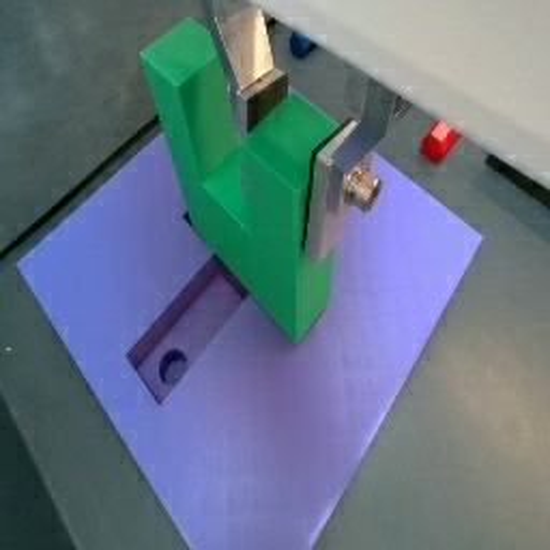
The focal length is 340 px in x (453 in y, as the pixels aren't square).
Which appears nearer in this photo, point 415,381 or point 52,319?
point 52,319

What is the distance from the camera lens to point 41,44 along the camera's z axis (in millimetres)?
293

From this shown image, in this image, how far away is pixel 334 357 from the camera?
202 mm

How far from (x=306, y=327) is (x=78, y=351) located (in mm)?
141

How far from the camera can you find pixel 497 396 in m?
0.242

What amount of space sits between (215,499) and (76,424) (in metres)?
0.132

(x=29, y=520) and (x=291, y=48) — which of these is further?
(x=291, y=48)

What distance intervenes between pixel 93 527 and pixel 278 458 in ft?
0.441

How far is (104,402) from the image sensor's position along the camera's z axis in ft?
0.638

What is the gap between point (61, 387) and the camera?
0.831 feet

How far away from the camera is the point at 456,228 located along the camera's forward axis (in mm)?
233

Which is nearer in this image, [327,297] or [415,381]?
[327,297]

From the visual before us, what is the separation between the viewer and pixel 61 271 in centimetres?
22.8

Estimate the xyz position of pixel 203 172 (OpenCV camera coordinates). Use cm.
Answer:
(-3.6, -4.3, 18.6)

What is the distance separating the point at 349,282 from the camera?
8.68 inches

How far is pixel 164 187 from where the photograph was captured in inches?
9.98

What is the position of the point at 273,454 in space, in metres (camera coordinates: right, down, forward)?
(0.003, 0.072, 0.182)

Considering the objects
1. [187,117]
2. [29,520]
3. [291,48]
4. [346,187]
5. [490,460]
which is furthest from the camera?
[291,48]

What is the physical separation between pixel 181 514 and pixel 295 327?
0.309 feet

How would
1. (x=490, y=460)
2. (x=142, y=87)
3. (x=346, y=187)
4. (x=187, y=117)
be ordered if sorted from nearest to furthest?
(x=346, y=187)
(x=187, y=117)
(x=490, y=460)
(x=142, y=87)

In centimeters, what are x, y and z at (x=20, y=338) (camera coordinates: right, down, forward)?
(-20.1, 3.7, 26.9)

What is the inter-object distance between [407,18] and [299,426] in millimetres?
160

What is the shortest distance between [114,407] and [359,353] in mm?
146
